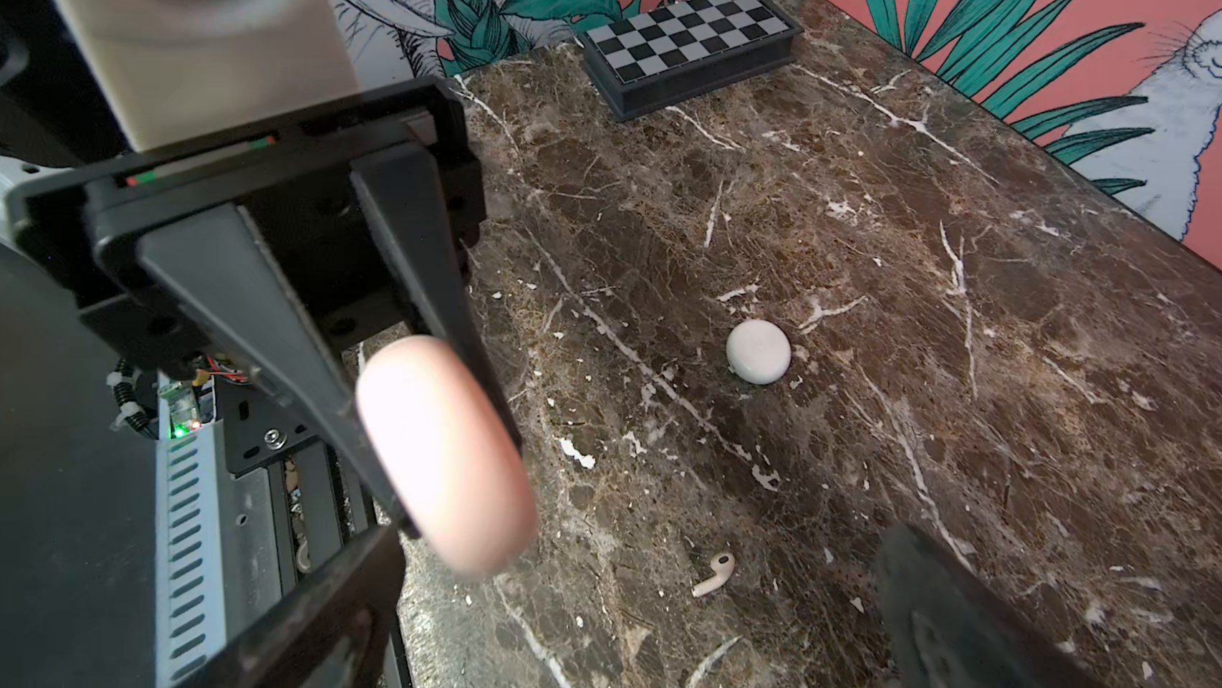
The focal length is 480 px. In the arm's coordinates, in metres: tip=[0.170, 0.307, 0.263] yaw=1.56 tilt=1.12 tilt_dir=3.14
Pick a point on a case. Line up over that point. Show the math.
Case: at (447, 456)
Going straight down, the gripper lands at: (635, 631)
Offset right in the picture ~ -0.034 m
Offset up in the picture ~ 0.014 m
Picture right, in the arm's axes = (cos(yaw), sin(yaw)) = (cos(1.56), sin(1.56)) = (0.011, 1.000)
Picture up, in the arm's axes = (-sin(yaw), cos(yaw)) = (-1.000, 0.011)
Move = offset right * picture right + offset up * picture up = -0.034 * (0.011, 1.000) + 0.014 * (-1.000, 0.011) = (-0.014, -0.034) m
New position = tip + move = (0.170, 0.307) + (-0.014, -0.034) = (0.156, 0.273) m
Distance to move = sqrt((-0.014)**2 + (-0.034)**2) = 0.037 m
Lined up already (within 0.02 m)? 0.037 >= 0.02, so no
